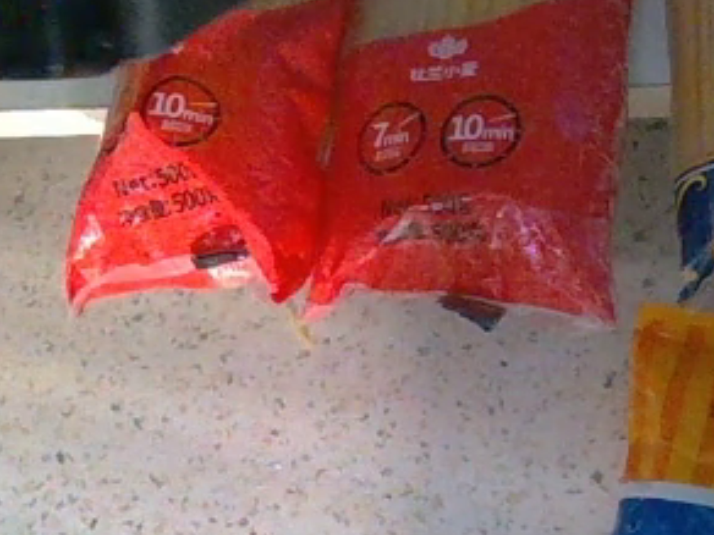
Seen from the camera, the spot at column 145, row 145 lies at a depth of 25.8 cm.
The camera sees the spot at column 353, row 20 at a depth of 28.2 cm.
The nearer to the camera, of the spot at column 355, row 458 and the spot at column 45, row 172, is the spot at column 355, row 458.
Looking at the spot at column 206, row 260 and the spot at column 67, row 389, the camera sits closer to the spot at column 206, row 260.
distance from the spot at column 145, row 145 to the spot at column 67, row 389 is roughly 13.7 cm
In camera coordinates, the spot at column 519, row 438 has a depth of 30.3 cm.
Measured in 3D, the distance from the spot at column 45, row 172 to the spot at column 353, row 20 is 18.2 cm.
